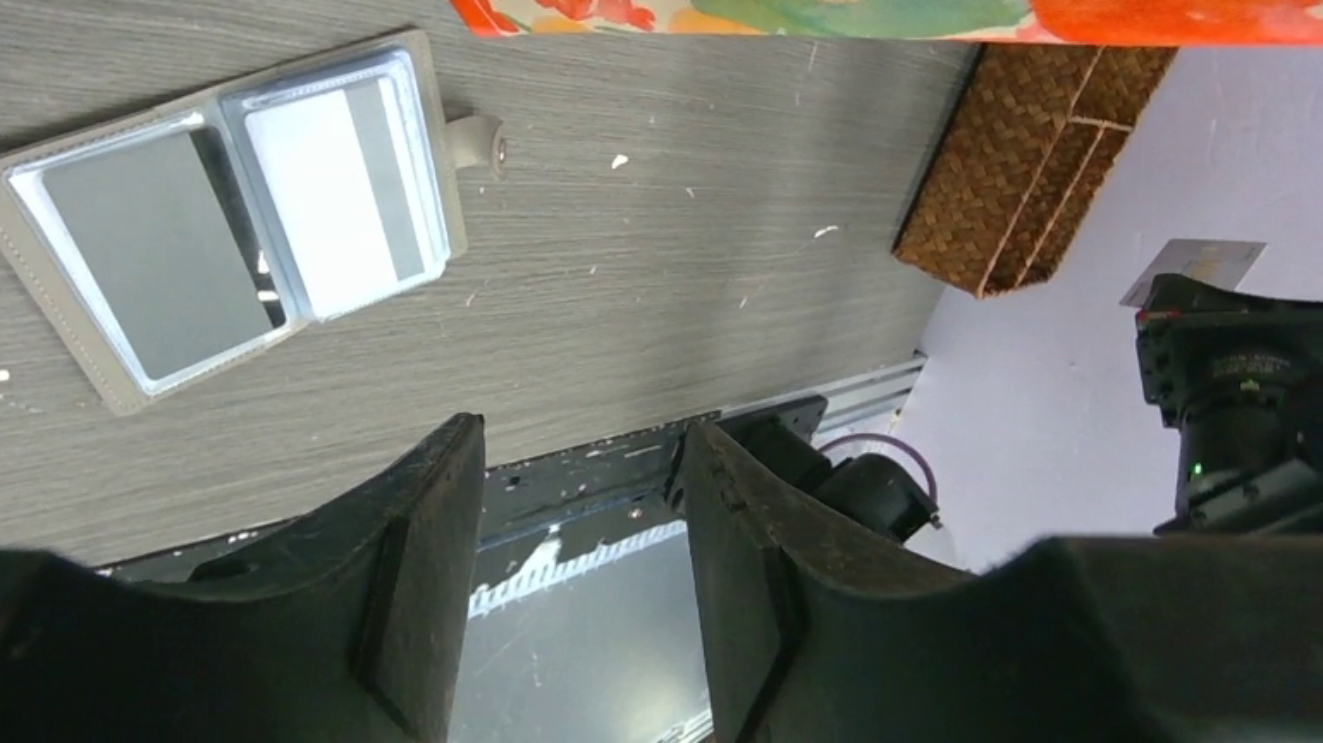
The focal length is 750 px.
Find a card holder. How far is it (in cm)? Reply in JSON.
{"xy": [210, 222], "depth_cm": 26.2}
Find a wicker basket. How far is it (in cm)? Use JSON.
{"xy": [1052, 102], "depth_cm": 53.3}
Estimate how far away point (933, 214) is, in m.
0.608
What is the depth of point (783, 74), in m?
0.437
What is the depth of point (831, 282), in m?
0.604
